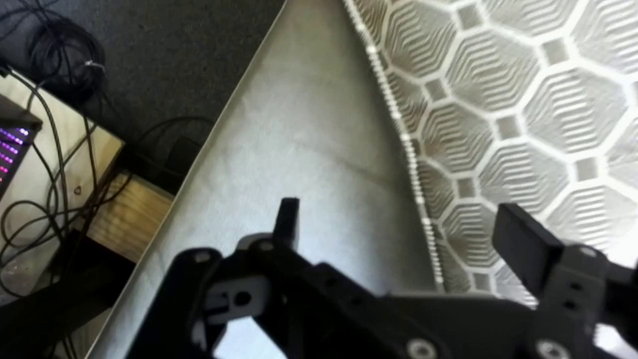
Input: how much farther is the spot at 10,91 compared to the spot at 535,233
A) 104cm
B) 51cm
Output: B)
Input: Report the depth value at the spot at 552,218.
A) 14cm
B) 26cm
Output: B)
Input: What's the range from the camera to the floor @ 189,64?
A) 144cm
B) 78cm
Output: B)
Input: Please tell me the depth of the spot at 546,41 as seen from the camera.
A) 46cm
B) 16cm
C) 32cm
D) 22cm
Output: D)
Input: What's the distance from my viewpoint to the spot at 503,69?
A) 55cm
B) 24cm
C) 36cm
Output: B)
